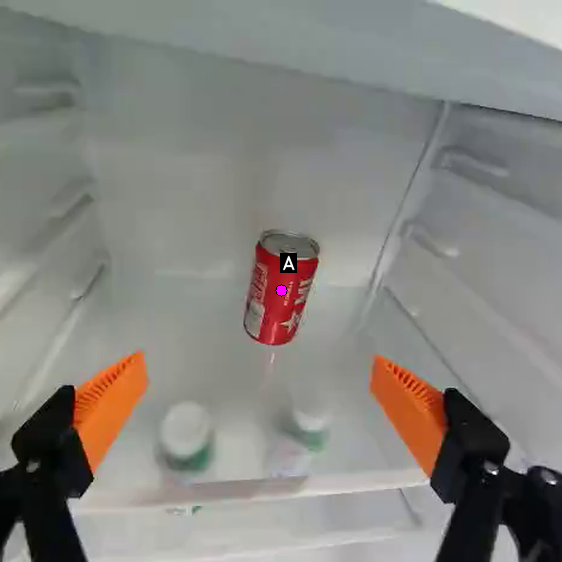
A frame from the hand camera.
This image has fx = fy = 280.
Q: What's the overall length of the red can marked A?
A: Roughly 11.4 cm.
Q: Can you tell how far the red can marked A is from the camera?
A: Roughly 25.4 cm.
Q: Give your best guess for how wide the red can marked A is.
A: Roughly 5.4 cm.
